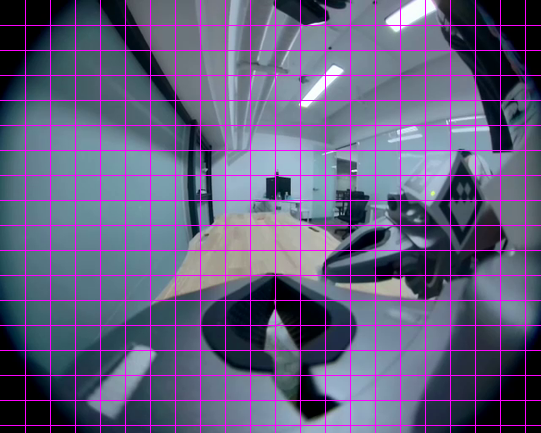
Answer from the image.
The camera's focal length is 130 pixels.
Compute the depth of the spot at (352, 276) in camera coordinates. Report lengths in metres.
0.11
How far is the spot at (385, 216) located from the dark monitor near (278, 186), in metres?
2.45
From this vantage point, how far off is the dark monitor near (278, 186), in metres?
2.54
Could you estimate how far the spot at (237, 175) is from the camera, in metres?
3.11
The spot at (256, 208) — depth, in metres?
3.12
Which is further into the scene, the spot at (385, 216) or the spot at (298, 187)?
spot at (298, 187)
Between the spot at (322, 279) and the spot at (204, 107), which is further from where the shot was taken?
spot at (204, 107)
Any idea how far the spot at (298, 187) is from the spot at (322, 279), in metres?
3.61
